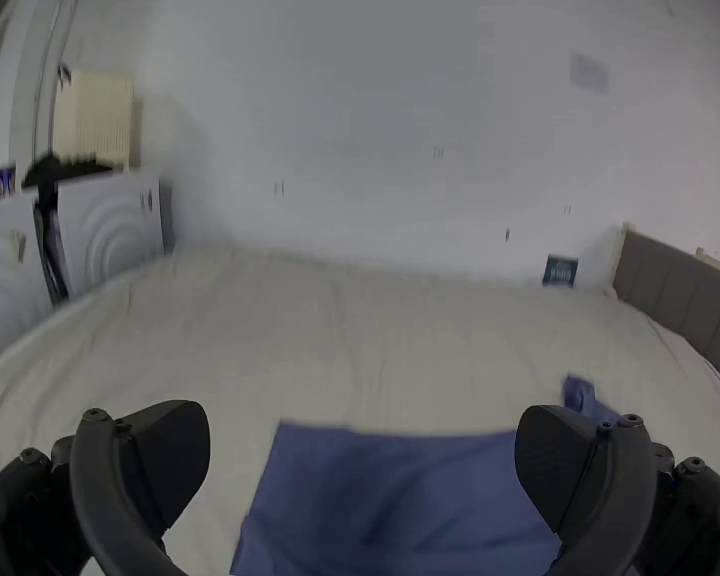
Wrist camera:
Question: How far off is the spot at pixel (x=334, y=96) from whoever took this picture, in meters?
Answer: 0.960 m

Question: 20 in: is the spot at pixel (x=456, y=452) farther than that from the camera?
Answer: No

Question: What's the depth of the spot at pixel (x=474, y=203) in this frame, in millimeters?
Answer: 1058 mm

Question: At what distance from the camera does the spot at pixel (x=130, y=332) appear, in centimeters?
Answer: 52.9 cm

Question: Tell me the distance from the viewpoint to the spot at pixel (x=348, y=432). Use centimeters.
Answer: 40.6 cm

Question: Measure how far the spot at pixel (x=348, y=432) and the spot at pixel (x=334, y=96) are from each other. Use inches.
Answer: 44.1 in

